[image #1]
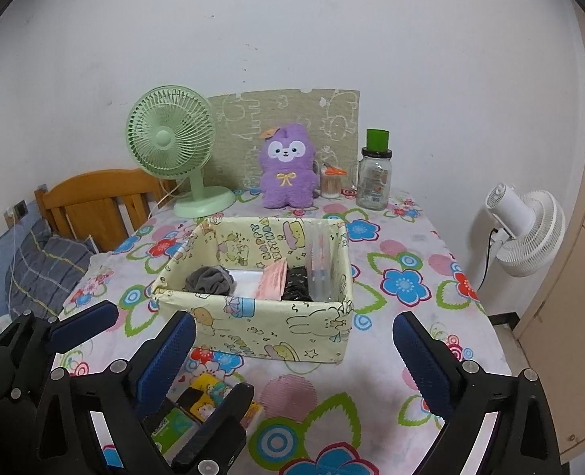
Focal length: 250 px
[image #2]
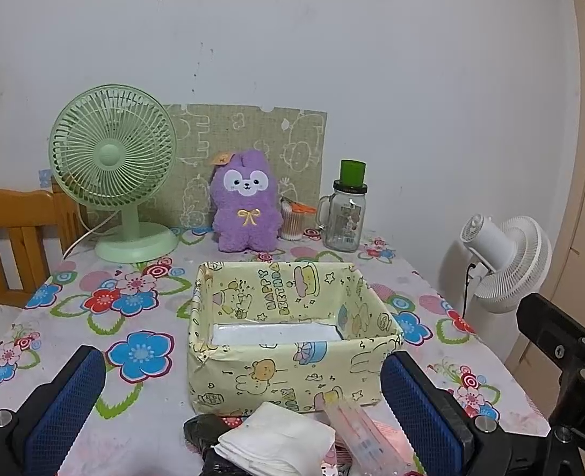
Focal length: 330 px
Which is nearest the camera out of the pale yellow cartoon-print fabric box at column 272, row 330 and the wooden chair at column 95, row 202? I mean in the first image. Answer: Of the pale yellow cartoon-print fabric box at column 272, row 330 and the wooden chair at column 95, row 202, the camera is closer to the pale yellow cartoon-print fabric box.
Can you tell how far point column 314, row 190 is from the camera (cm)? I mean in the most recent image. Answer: From where the picture was taken, point column 314, row 190 is about 78.9 centimetres away.
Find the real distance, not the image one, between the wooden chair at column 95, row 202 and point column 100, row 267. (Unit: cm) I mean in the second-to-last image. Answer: Taking depth into account, the wooden chair at column 95, row 202 and point column 100, row 267 are 55.2 centimetres apart.
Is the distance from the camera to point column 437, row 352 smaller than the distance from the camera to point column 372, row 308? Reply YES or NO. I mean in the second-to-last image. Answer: YES
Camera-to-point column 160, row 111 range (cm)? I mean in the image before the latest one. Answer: The depth of point column 160, row 111 is 40.5 centimetres.
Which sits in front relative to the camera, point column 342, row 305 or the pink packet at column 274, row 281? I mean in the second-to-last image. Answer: Of point column 342, row 305 and the pink packet at column 274, row 281, the one in front from the camera's view is point column 342, row 305.
